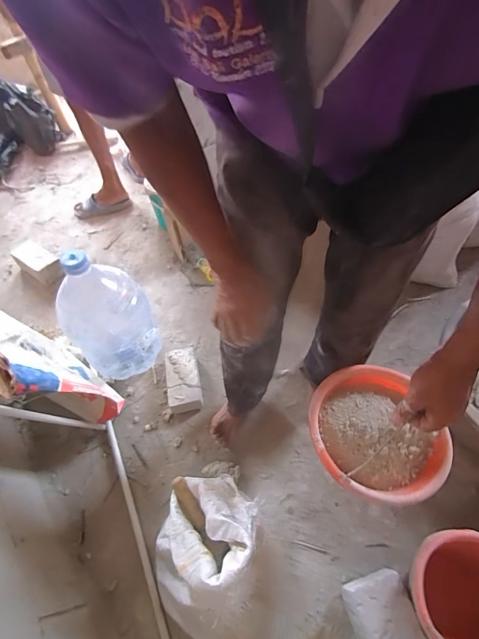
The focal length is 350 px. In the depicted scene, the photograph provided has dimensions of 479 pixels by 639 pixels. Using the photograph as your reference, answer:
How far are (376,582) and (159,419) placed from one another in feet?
2.175

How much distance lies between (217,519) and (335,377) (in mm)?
354

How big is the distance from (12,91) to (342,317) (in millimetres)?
1876

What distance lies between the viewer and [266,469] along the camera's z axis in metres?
0.921

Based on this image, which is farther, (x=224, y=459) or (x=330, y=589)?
(x=224, y=459)

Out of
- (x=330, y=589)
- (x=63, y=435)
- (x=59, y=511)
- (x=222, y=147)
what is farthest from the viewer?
(x=63, y=435)

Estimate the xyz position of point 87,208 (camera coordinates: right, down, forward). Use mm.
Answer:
(-647, -464, 1525)

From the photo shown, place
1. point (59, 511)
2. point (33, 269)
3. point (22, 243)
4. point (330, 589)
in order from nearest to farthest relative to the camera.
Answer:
point (330, 589), point (59, 511), point (33, 269), point (22, 243)

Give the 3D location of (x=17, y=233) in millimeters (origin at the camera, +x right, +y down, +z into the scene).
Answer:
(-939, -355, 1511)

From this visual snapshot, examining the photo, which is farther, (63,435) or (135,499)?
(63,435)

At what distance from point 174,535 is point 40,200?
156.3cm

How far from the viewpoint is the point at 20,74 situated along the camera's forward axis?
188.7 centimetres

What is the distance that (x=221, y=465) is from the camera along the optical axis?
35.97 inches

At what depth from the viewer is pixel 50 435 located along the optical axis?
3.318 feet

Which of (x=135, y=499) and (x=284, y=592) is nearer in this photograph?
(x=284, y=592)

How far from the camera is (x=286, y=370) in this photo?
1093mm

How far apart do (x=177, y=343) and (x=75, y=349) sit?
14.23 inches

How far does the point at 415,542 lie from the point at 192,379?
0.715 metres

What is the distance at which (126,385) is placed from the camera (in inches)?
41.43

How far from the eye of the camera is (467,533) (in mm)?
682

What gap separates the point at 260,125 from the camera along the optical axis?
1.116 feet

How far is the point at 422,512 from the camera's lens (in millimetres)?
829

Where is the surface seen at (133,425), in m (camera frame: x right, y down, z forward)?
(-0.307, 0.315, 0.999)
